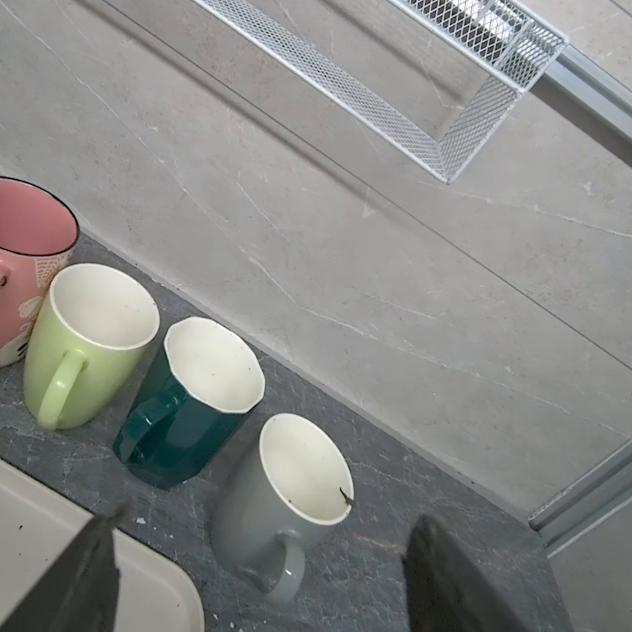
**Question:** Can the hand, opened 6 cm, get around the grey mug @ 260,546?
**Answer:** No.

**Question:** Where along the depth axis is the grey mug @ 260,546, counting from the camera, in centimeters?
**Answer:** 34.0

